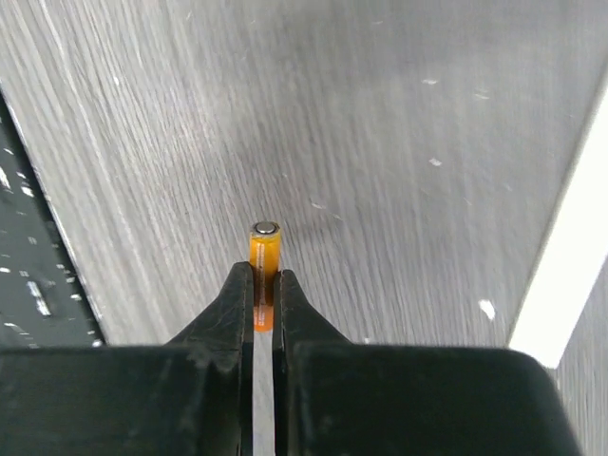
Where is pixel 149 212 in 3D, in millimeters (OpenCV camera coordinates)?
(-70, -7, 181)

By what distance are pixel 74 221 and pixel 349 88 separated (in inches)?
5.30

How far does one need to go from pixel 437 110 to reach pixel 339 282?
0.292 ft

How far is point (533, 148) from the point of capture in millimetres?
190

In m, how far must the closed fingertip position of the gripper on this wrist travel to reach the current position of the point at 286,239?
0.045

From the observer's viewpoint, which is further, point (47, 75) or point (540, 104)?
point (540, 104)

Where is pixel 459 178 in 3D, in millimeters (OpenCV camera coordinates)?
(70, -23, 191)

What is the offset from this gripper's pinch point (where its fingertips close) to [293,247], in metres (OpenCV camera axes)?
(0.008, -0.008, 0.044)

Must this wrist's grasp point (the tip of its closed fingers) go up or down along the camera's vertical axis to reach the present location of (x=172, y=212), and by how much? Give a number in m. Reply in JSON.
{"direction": "up", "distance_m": 0.024}

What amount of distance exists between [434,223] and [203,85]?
0.120m

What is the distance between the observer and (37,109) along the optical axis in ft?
0.532

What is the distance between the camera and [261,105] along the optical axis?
17.2cm

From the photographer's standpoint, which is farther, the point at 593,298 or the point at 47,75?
the point at 593,298

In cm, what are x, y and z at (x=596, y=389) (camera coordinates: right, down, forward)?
(16.1, 9.0, 23.7)

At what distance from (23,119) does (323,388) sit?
185 mm

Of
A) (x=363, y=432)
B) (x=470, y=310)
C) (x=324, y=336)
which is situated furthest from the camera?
(x=470, y=310)

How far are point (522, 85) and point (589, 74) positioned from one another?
0.029m

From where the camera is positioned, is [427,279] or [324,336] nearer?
[324,336]

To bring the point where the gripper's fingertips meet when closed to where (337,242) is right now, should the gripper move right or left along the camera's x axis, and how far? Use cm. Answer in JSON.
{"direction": "right", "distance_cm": 2.9}

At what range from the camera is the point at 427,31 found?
0.170 meters

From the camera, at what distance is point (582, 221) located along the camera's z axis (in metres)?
0.202

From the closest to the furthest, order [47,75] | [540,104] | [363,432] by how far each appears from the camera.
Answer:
[363,432], [47,75], [540,104]

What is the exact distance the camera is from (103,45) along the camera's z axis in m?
0.158

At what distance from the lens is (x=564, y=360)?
0.228m

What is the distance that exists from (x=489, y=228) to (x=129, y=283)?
0.567 feet

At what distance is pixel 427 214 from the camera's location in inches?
7.66

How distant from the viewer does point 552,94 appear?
0.183 meters
